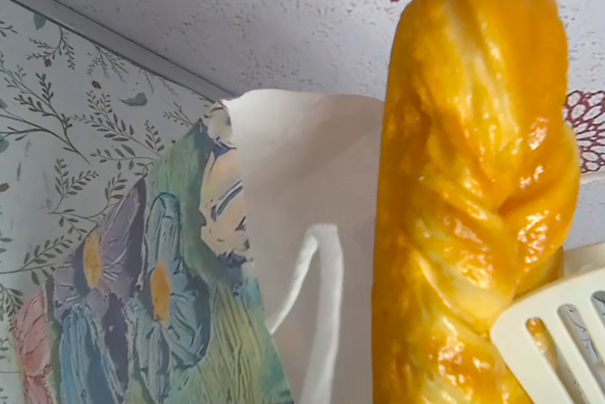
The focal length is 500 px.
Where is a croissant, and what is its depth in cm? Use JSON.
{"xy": [477, 196], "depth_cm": 14.5}
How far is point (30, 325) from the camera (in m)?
0.324
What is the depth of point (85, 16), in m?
0.510
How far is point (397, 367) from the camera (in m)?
0.151
